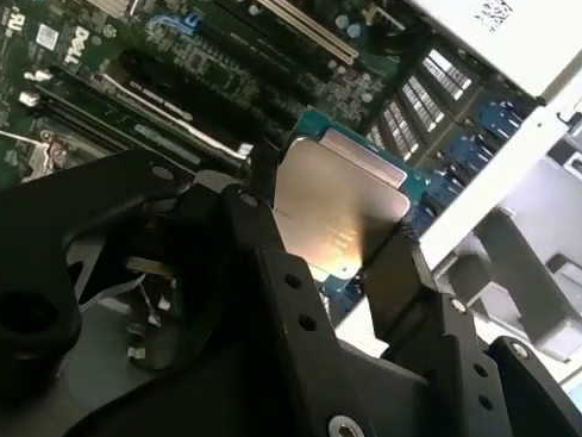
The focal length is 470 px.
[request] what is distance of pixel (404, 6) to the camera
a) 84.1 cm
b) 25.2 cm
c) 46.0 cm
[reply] b
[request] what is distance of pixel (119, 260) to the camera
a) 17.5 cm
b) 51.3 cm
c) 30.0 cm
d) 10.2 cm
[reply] d
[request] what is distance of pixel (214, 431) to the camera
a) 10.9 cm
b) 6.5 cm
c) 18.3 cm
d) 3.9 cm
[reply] b
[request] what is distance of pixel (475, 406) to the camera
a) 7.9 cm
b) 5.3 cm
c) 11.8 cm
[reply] a
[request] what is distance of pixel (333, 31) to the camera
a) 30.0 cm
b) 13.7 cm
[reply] a
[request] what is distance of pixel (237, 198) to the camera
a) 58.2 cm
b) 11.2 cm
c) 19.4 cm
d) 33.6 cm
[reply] b
